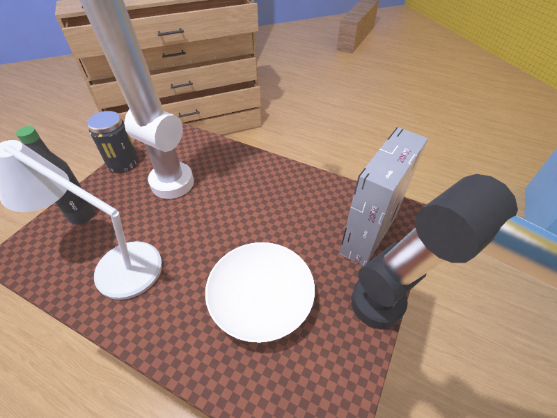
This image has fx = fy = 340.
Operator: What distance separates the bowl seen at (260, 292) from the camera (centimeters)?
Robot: 64.3 centimeters.
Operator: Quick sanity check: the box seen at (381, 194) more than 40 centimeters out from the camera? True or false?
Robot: True.
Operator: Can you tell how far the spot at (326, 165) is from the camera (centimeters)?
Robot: 183.1 centimeters.
